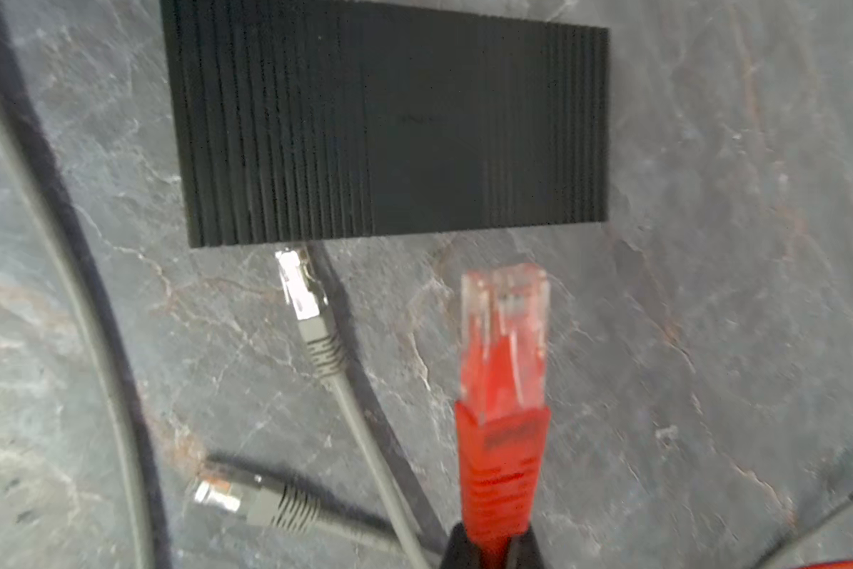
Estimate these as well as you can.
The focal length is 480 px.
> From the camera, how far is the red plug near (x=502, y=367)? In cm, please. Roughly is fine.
7 centimetres.
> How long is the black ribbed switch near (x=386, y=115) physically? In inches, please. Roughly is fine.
5 inches.
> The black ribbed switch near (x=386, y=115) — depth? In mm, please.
149 millimetres.
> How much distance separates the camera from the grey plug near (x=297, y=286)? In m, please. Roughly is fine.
0.16 metres.
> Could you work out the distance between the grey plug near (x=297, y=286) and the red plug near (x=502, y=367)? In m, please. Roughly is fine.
0.11 metres.
